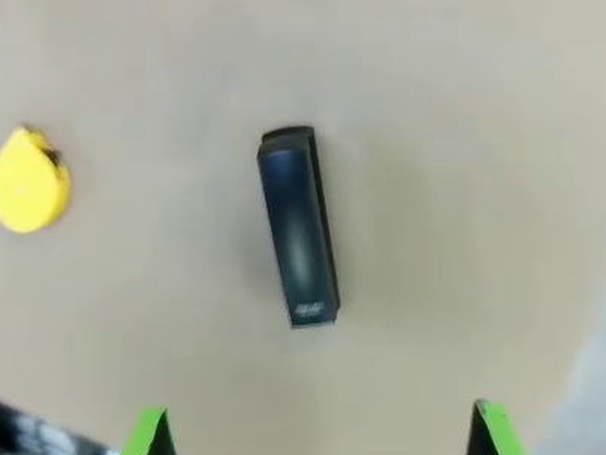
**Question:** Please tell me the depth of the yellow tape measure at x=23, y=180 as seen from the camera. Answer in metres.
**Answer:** 0.331 metres

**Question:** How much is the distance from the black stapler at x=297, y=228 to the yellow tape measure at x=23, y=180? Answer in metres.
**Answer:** 0.191 metres

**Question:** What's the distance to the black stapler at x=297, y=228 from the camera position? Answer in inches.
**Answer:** 11.6 inches

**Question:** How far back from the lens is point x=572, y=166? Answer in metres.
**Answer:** 0.325 metres

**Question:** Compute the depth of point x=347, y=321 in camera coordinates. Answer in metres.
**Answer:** 0.357 metres

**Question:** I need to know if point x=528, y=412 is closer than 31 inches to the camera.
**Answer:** Yep

